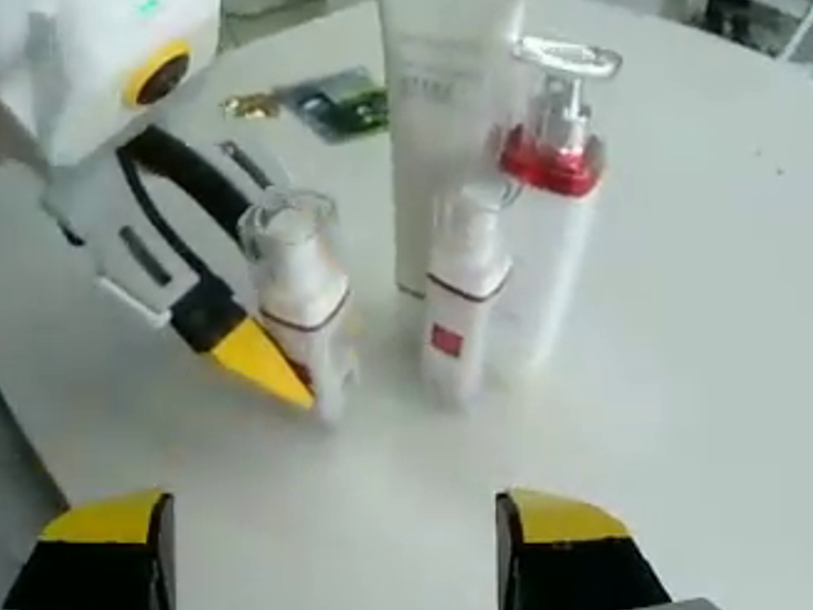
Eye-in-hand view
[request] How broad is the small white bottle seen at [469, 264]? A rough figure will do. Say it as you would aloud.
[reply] twenty-seven millimetres
